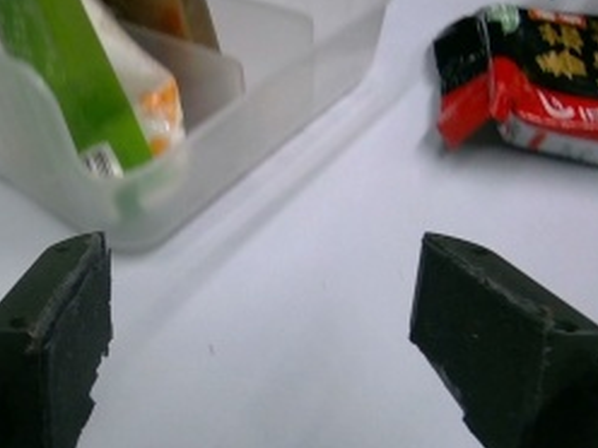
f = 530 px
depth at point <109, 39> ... 0.205 m
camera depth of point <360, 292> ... 0.224 m
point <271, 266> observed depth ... 0.231 m
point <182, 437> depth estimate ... 0.175 m
